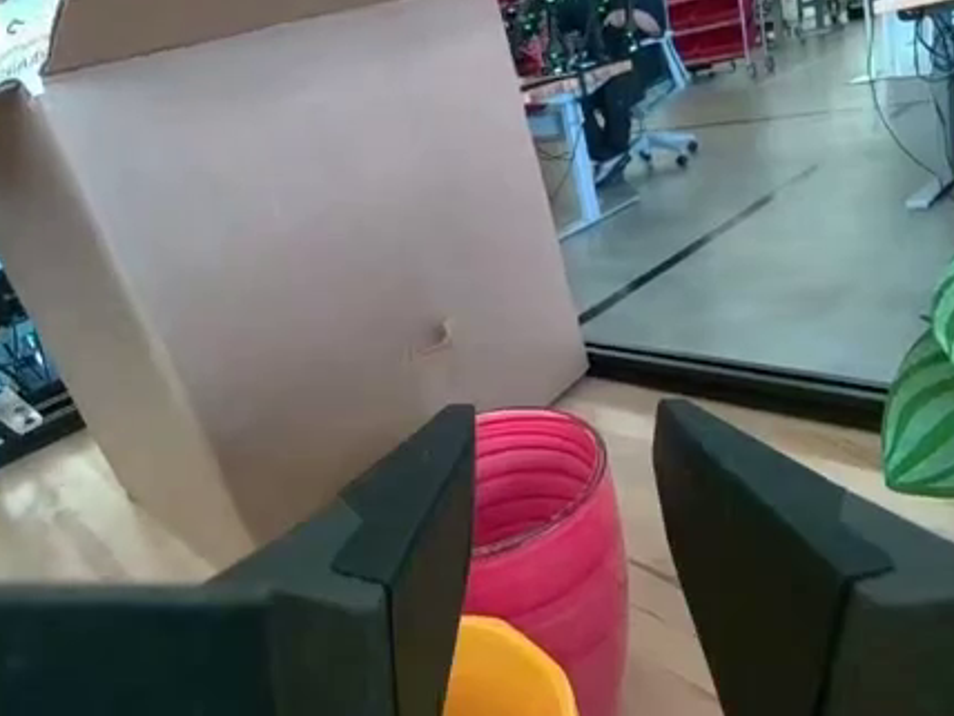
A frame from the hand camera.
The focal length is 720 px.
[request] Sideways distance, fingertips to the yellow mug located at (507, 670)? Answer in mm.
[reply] Left: 11 millimeters
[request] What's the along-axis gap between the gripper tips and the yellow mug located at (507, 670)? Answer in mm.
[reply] 40 millimeters
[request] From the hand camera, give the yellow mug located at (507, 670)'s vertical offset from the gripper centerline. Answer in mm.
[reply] Down: 87 millimeters
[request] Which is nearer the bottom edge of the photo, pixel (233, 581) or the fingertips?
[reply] Pixel (233, 581)
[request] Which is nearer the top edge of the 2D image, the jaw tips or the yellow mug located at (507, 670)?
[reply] The jaw tips
